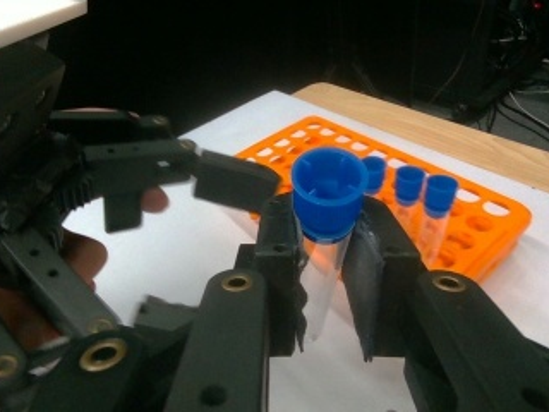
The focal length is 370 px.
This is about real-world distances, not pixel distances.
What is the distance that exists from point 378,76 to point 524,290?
4.705ft

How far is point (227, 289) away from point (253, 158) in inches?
12.30

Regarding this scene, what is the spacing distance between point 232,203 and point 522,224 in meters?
0.204

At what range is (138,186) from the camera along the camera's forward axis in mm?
167

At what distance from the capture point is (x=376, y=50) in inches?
58.54

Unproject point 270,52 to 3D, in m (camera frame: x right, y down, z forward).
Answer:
(-0.015, -0.570, 1.379)

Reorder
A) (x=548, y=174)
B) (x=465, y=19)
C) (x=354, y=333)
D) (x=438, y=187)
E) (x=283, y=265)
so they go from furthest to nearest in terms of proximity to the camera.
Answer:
(x=465, y=19) > (x=548, y=174) > (x=354, y=333) > (x=438, y=187) > (x=283, y=265)

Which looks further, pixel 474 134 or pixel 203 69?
pixel 203 69

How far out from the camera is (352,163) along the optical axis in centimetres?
6.7

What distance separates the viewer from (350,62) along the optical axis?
4.986ft

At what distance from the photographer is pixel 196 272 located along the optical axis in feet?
1.096

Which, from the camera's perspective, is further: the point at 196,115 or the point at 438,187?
the point at 196,115

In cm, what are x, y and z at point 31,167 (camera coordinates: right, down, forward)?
(-9.2, -1.5, 14.2)

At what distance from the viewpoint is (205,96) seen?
1225 millimetres

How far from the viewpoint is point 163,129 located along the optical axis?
7.49 inches

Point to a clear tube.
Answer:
(325, 258)

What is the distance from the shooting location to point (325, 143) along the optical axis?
1.221 ft
